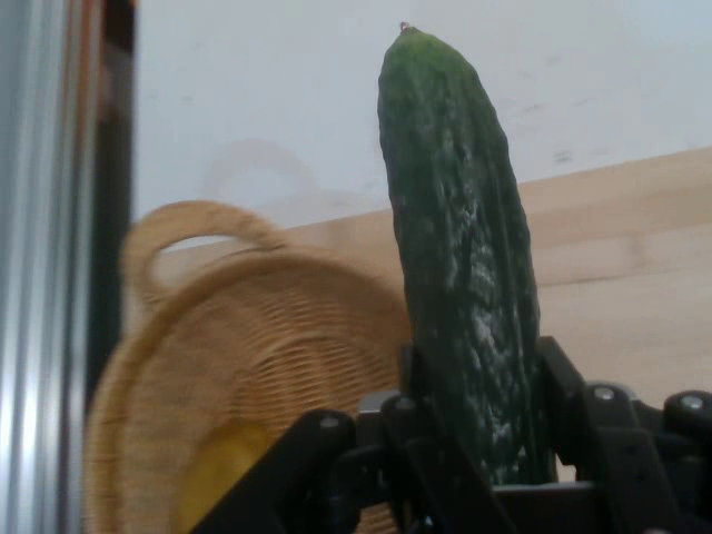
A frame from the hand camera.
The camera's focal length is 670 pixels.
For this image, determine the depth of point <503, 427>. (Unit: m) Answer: about 0.151 meters
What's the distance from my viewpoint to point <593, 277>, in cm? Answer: about 38.4 centimeters
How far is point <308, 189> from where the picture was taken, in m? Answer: about 0.504 meters
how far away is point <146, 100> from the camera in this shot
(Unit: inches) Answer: about 23.3 inches
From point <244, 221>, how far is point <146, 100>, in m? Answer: about 0.270 meters
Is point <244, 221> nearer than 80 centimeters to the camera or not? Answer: yes
